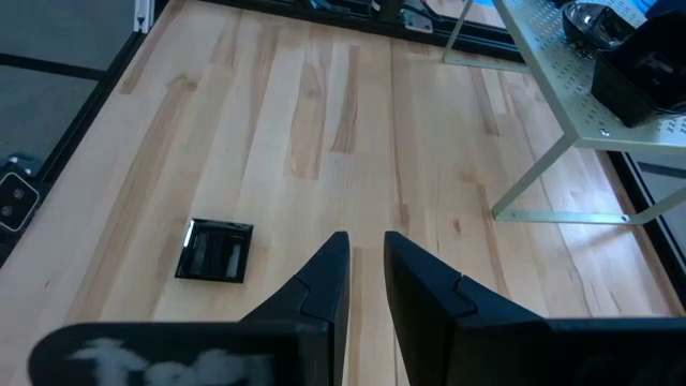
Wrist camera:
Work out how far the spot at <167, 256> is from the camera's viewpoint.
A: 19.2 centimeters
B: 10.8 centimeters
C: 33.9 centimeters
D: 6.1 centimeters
C
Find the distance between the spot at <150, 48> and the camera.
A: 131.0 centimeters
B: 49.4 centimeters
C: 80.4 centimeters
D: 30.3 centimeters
B
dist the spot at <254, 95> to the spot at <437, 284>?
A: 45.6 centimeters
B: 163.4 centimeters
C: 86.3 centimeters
A
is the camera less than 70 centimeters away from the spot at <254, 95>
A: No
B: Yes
B
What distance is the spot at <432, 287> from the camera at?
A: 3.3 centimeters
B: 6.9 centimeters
B
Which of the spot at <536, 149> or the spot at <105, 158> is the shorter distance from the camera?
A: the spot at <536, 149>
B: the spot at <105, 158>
B
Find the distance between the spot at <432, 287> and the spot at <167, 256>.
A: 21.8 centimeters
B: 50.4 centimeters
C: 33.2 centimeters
C
